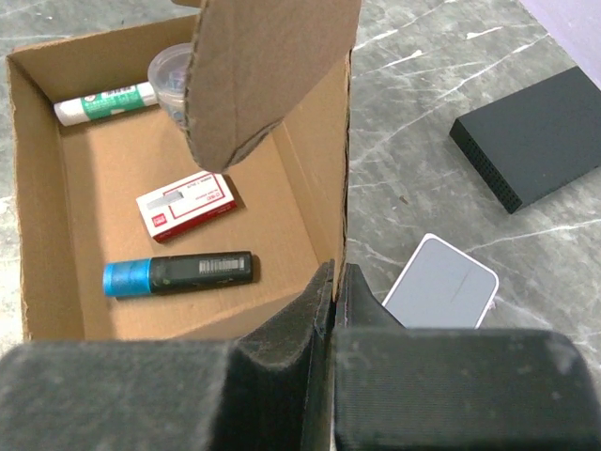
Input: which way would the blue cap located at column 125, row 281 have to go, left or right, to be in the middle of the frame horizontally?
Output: right
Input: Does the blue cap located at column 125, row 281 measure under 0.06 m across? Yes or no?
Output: Yes.
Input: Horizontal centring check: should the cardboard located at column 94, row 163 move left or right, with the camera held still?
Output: right
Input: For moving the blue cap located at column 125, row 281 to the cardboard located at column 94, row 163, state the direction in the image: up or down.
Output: up
